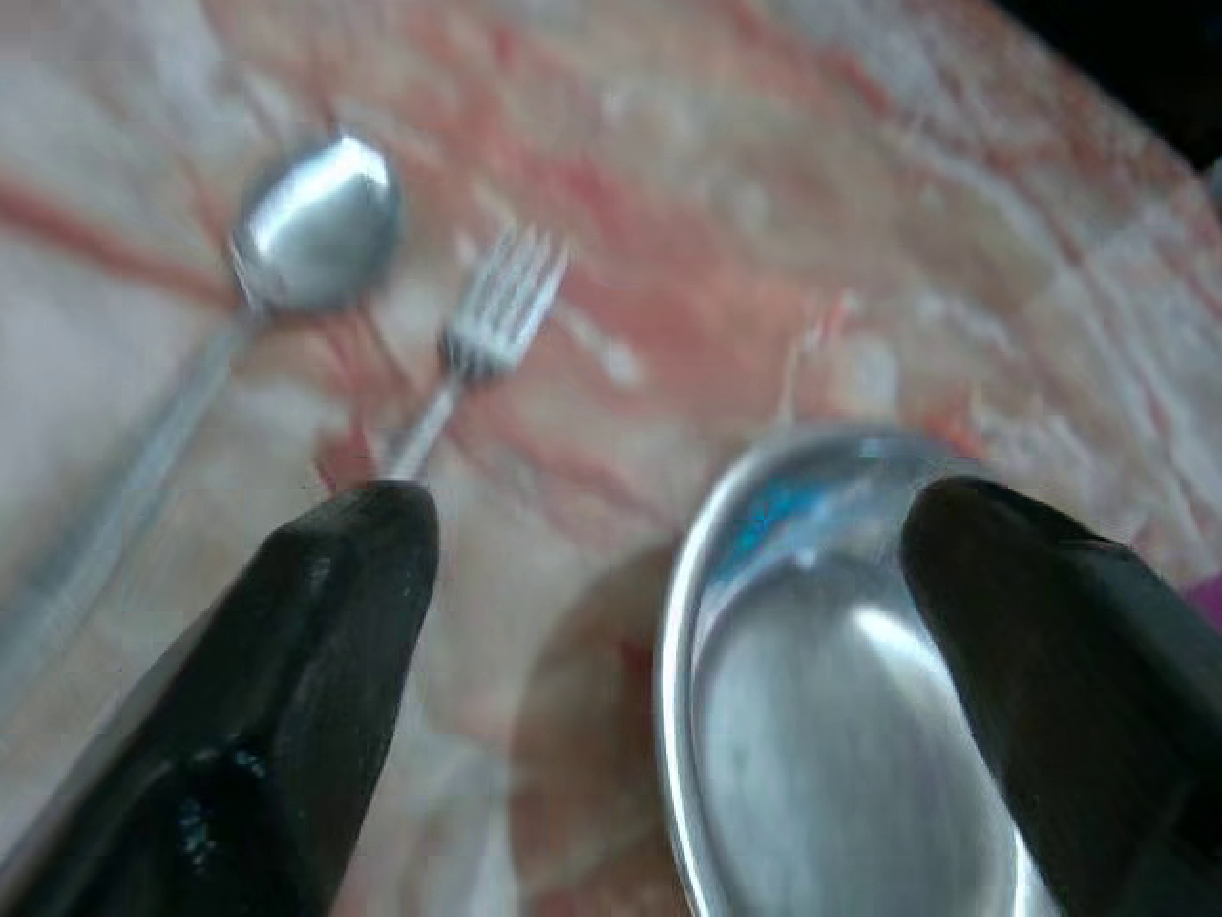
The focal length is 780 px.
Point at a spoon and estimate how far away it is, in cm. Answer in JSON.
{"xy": [287, 247], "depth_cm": 18.9}
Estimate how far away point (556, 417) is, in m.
0.221
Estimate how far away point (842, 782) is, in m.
0.198
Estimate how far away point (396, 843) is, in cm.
15.1
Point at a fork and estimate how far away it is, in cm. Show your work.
Pixel: (476, 344)
Edges: (440, 339), (501, 375)
Size in the image = sqrt((501 - 440)**2 + (375 - 339)**2) = 71 px
Actual size ~ 1.9 cm
Distance = focal length * actual size / size in the image = 780 * 1.9 / 71 = 20.9 cm
